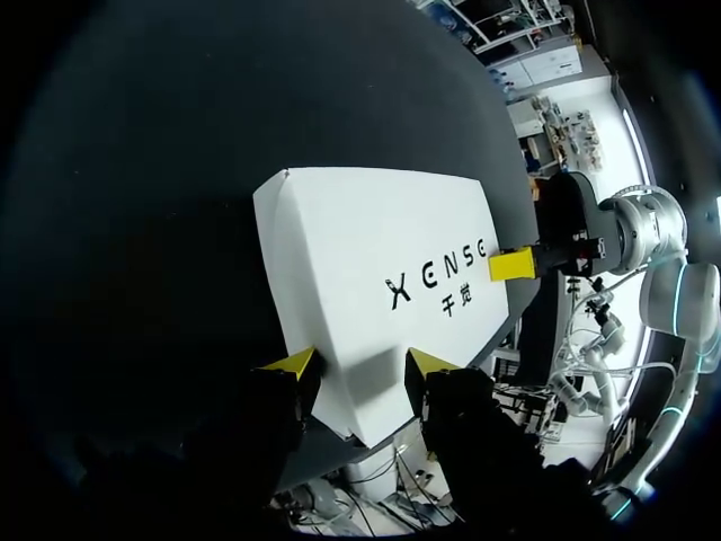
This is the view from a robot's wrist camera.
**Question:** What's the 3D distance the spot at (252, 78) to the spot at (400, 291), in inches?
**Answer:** 6.7 in

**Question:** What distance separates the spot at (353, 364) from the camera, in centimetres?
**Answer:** 9.5 cm

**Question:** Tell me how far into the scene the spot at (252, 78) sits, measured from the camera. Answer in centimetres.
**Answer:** 11.3 cm

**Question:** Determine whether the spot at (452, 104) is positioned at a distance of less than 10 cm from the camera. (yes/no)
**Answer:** no

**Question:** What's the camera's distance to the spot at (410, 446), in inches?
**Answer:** 52.7 in

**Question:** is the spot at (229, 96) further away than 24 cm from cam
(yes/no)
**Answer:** no

